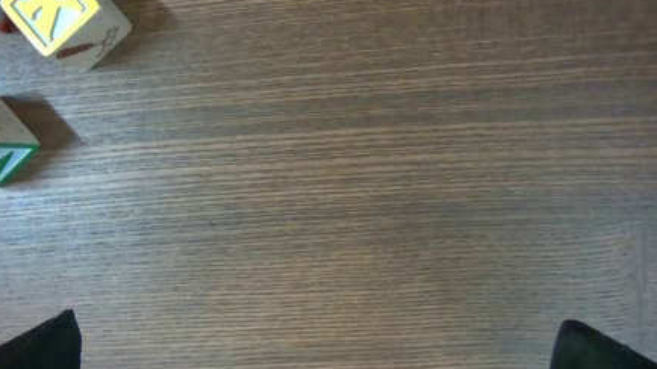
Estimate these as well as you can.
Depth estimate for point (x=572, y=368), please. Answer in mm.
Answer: 90 mm
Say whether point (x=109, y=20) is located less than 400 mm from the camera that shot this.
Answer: Yes
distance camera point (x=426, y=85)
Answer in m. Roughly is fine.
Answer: 0.21 m
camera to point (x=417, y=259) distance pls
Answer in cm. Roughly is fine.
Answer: 21 cm
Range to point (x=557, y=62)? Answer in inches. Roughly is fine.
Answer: 8 in
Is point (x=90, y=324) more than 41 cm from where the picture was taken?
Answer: No
